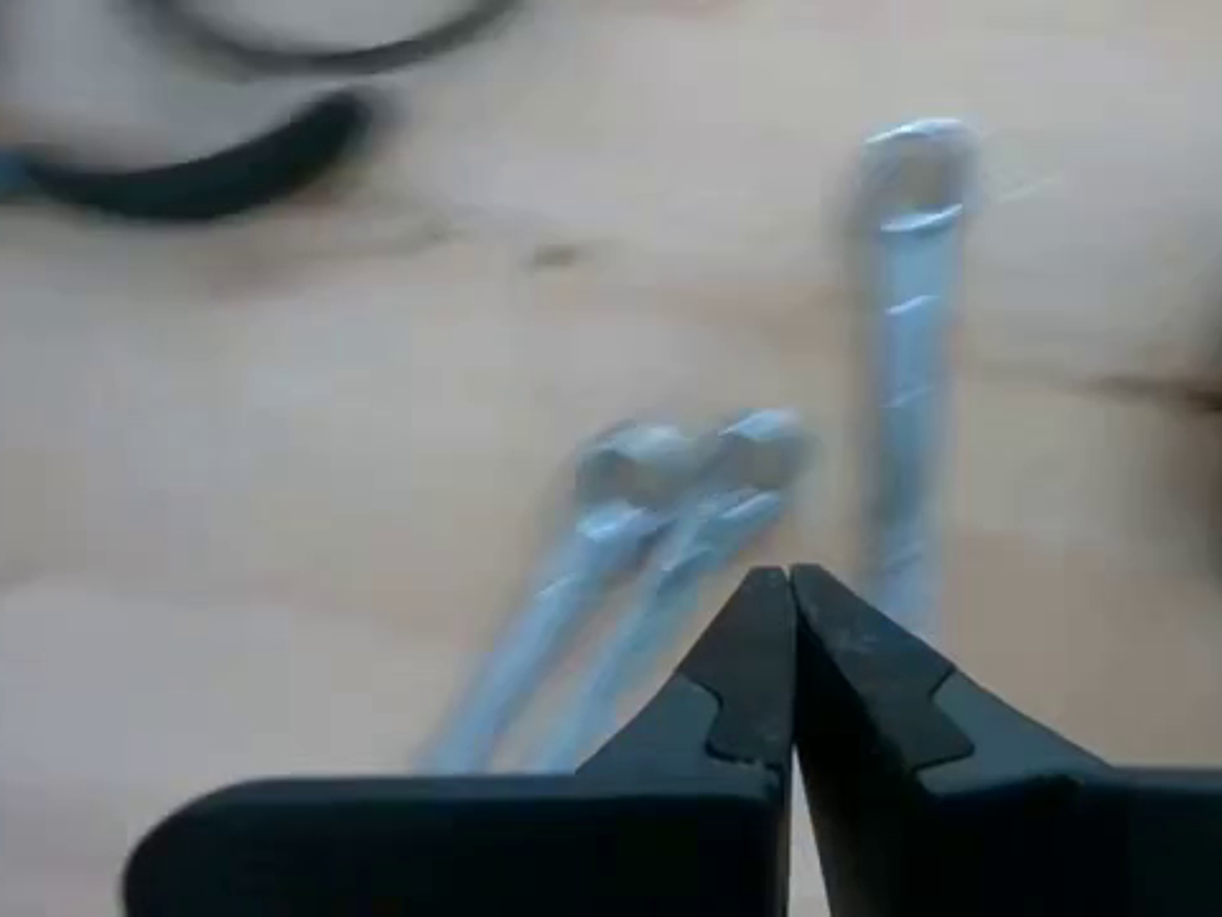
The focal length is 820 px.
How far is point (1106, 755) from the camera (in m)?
0.167
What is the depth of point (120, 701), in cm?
17.8
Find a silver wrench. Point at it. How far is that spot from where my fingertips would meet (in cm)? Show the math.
Where the fingertips would meet: pixel (792, 601), depth ≈ 10.9 cm
Silver wrench: pixel (762, 447), depth ≈ 16.1 cm
Ahead = object depth - fingertip depth = 16.1 - 10.9 = 5.2 cm
Right of the fingertips ≈ -0.1 cm
Down from the fingertips ≈ -2.1 cm
Total distance = √(ahead² + right² + down²) = √(5.2² + (-0.1)² + (-2.1)²) = 5.6 cm
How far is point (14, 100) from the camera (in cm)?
15.7
